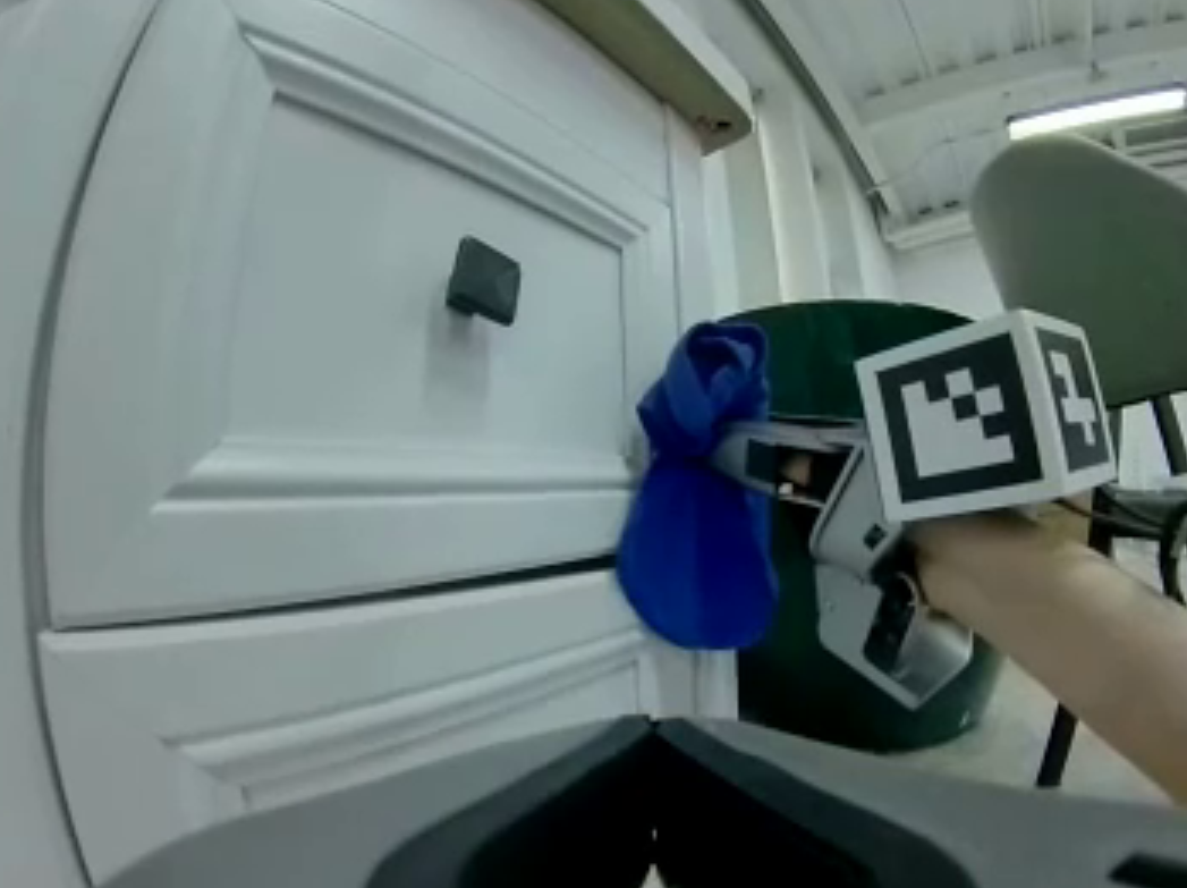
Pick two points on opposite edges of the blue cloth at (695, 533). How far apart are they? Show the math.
Real size ≈ 17.3 cm
Endpoints: (687, 332), (700, 648)
Apparent size = √((700 - 687)² + (648 - 332)²) = 316 px
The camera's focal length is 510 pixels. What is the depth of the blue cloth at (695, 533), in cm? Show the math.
Distance from the camera = focal length · real size / apparent size = 510 · 17.3 / 316 = 27.9 cm
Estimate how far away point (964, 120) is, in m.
2.817
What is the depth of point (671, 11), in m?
0.282
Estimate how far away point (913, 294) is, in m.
3.823
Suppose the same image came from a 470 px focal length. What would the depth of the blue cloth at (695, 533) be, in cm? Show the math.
Distance from the camera = focal length · real size / apparent size = 470 · 17.3 / 316 = 25.7 cm
